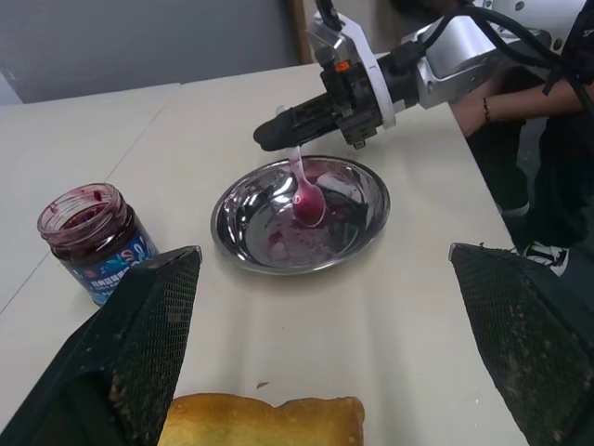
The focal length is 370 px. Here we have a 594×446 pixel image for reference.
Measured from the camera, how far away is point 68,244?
22.5cm

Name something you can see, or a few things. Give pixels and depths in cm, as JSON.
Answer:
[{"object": "spoon", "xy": [304, 189], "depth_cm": 30.3}, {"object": "steel dish", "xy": [366, 217], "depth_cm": 28.5}]

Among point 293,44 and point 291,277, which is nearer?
point 291,277

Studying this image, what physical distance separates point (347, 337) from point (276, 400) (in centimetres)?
5.6

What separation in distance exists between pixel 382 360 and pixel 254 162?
24.9 centimetres

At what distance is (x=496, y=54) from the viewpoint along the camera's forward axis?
26.4 cm

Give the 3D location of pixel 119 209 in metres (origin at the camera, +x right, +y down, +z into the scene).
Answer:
(-0.118, -0.010, 0.241)

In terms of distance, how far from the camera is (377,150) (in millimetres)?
369

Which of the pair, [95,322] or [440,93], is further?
[440,93]

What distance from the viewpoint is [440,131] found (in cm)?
37.6

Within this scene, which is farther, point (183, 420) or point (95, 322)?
point (183, 420)

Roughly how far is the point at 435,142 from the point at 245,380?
0.28m

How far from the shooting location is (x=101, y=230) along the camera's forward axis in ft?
0.76

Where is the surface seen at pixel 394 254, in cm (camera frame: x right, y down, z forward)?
(7.0, 2.2, 26.9)

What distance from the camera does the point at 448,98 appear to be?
0.30 meters

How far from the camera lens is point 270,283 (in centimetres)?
26.7

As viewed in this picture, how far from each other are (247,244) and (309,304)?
75 millimetres

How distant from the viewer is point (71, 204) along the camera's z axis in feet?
0.81
